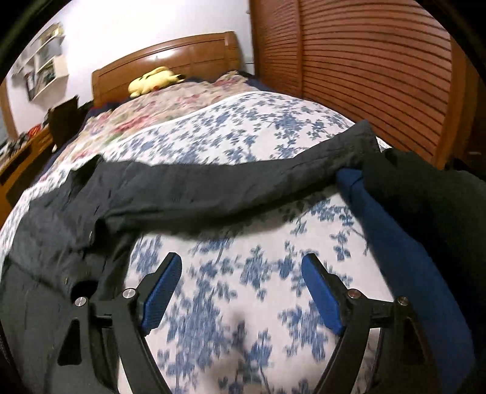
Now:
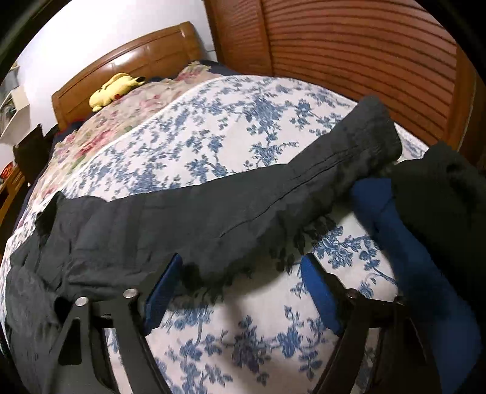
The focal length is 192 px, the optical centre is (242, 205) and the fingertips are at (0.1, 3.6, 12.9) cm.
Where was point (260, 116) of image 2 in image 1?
[285, 126]
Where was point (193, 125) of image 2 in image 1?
[232, 124]
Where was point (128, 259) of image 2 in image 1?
[172, 201]
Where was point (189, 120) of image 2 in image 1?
[229, 120]
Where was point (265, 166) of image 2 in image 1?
[284, 158]
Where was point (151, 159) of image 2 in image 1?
[194, 144]
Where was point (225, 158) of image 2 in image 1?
[256, 150]
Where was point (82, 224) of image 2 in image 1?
[126, 178]
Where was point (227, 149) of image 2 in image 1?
[258, 145]
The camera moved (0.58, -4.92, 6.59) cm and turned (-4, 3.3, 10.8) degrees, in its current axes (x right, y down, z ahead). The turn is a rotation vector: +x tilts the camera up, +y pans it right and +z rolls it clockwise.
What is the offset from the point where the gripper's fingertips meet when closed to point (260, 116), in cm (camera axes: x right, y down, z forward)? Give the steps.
Same point in image 1: (285, 126)
Lens distortion: too large to triangulate
Depth by eye ≈ 23.3 cm
Right of the camera ≈ 2.4 cm
Down from the camera ≈ -11.8 cm
From the fingertips = (right, down, depth) - fingertips = (2.4, -11.8, 23.3) - (0.1, 3.6, 12.9) = (2.3, -15.4, 10.4) cm
Is that point where the fingertips would close? no
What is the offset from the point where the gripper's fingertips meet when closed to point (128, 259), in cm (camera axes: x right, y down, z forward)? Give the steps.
Same point in image 1: (172, 201)
Lens distortion: too large to triangulate
Depth by eye ≈ 14.0 cm
Right of the camera ≈ -9.8 cm
Down from the camera ≈ 4.7 cm
From the fingertips = (right, down, depth) - fingertips = (-9.8, 4.7, 14.0) - (0.1, 3.6, 12.9) = (-9.9, 1.1, 1.1) cm
Is that point where the fingertips would close? no
